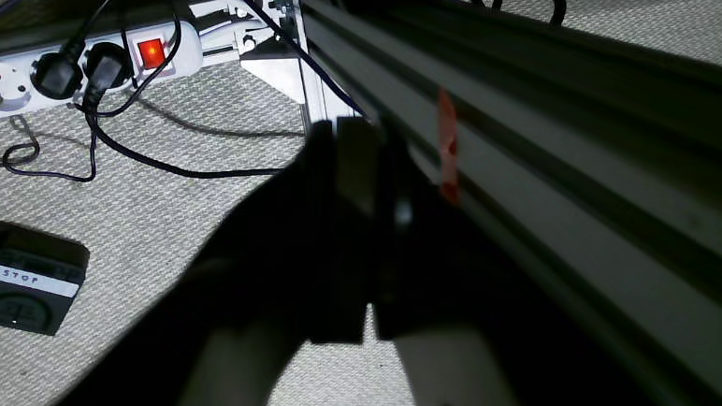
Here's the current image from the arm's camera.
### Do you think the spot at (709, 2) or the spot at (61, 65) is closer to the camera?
The spot at (61, 65).

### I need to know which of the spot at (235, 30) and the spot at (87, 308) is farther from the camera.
The spot at (87, 308).

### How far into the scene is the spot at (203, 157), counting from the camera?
0.587 m.

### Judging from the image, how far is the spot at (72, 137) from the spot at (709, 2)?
0.804 m.

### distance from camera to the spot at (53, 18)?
0.458 m.

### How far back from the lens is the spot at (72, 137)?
0.537 m.

